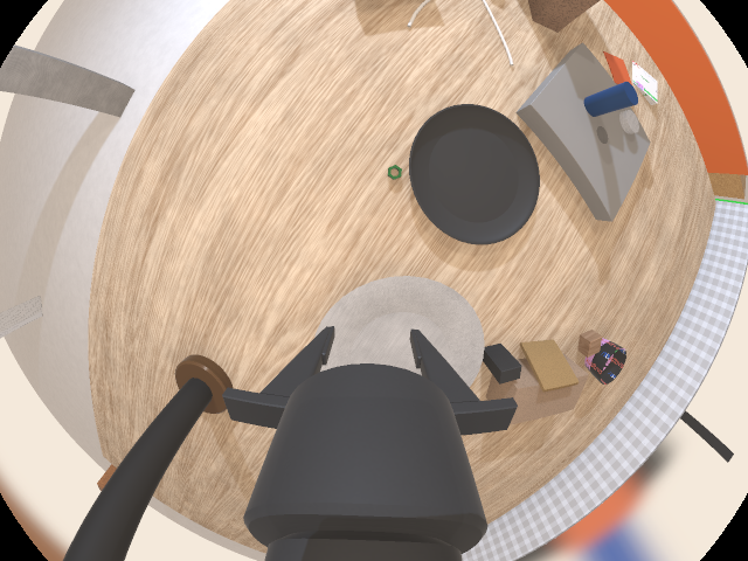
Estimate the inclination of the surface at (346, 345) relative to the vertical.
69 degrees

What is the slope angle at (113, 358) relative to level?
0 degrees

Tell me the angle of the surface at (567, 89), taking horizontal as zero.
0 degrees

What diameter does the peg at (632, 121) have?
32 mm

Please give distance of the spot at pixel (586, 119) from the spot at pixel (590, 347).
299 mm

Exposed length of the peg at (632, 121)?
13 mm

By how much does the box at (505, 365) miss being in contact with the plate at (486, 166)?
126 mm

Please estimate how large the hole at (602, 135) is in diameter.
23 mm

